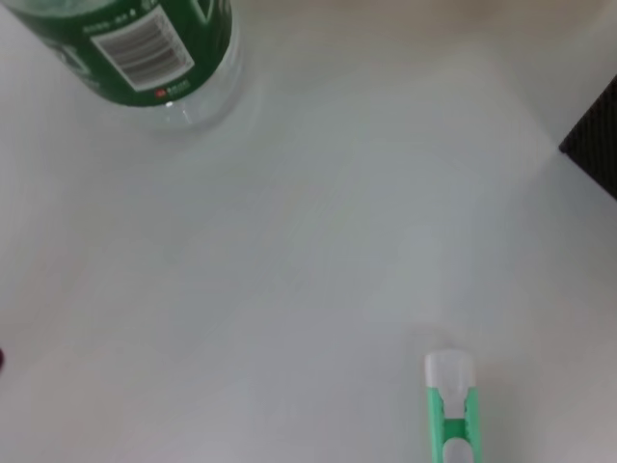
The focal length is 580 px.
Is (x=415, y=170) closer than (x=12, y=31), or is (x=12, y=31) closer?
(x=415, y=170)

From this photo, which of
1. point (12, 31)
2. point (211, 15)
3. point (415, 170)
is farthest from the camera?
point (12, 31)

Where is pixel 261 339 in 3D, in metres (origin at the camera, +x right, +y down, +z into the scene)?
(-0.019, 0.038, 0.208)

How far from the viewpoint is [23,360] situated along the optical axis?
21.5cm

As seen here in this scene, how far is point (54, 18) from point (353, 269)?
4.75 inches

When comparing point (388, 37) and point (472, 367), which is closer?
point (472, 367)

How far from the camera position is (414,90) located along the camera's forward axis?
22.3cm

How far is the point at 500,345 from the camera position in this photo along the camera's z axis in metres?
0.199

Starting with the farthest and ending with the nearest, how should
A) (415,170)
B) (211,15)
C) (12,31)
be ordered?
1. (12,31)
2. (415,170)
3. (211,15)

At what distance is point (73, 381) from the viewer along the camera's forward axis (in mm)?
211

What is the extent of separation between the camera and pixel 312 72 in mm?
228

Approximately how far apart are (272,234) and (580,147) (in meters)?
0.111

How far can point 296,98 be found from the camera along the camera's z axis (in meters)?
0.227

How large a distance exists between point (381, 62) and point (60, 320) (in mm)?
155

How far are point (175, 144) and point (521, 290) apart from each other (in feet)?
0.455

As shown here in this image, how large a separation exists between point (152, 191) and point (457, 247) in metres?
0.116

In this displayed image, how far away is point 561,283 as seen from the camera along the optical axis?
0.201m

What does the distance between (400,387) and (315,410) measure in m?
0.030

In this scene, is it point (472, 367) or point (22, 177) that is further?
point (22, 177)

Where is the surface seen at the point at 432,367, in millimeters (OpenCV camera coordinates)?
(40, 46, 198)

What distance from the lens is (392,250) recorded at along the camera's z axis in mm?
210

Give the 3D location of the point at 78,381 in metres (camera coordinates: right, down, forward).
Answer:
(-0.085, 0.053, 0.211)

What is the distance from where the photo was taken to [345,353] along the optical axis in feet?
0.668
